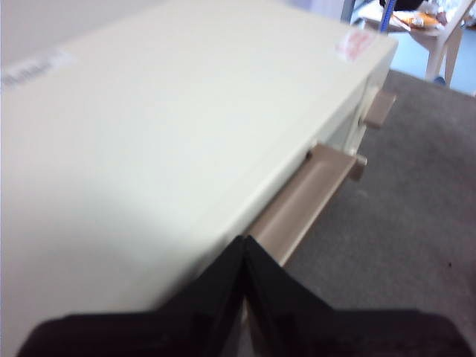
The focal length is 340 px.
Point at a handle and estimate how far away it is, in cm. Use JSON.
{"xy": [281, 226], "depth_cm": 16.6}
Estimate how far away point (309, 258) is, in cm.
36.8
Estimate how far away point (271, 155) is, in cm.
18.0
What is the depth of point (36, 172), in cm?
16.7
